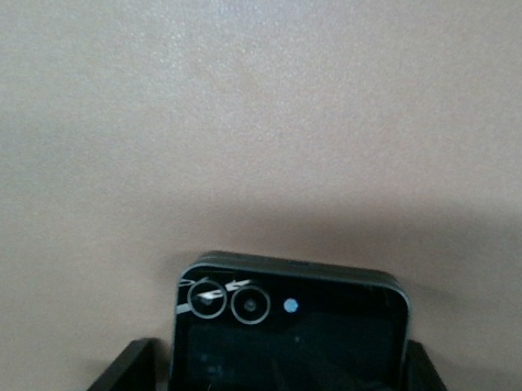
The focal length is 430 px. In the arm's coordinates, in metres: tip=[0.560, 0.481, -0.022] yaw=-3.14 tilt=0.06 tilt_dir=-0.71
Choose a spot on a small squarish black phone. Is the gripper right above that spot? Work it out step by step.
Small squarish black phone: at (289, 350)
Where the gripper would land: (280, 354)
Error right in the image ≈ 0.007 m
Error up in the image ≈ 0.016 m
Image right, in the arm's axes = (cos(yaw), sin(yaw)) = (cos(-3.14), sin(-3.14)) = (-1.000, -0.002)
Image up, in the arm's axes = (-sin(yaw), cos(yaw)) = (0.002, -1.000)
Move = error right × image right + error up × image up = 0.007 × (-1.000, -0.002) + 0.016 × (0.002, -1.000) = (-0.007, -0.016) m
Goal = tip + move = (0.560, 0.481) + (-0.007, -0.016) = (0.553, 0.465) m
Length of the move = √((-0.007)² + (-0.016)²) = 0.017 m
Lined up (within 0.02 m)? 0.017 < 0.02, so yes
